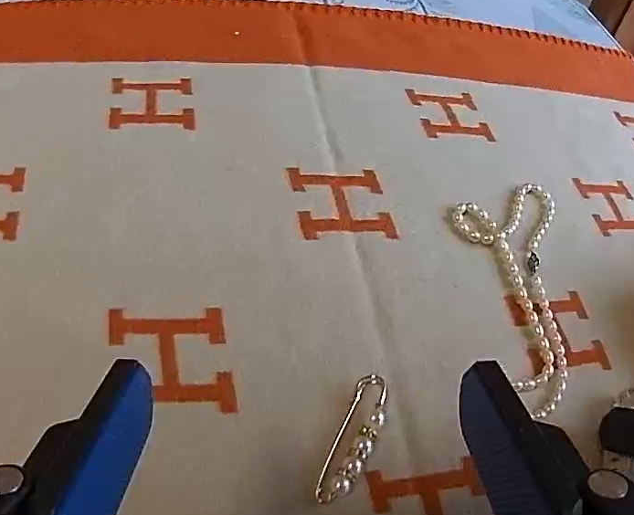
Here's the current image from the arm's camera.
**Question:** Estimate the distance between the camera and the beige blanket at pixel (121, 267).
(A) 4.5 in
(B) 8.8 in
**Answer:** (B) 8.8 in

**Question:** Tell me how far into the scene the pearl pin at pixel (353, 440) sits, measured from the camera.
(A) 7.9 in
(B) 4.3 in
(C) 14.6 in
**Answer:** (A) 7.9 in

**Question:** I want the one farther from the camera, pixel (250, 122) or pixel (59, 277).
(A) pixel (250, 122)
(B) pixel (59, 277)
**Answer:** (A) pixel (250, 122)

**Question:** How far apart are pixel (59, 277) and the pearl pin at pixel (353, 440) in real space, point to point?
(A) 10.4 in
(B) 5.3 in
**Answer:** (B) 5.3 in

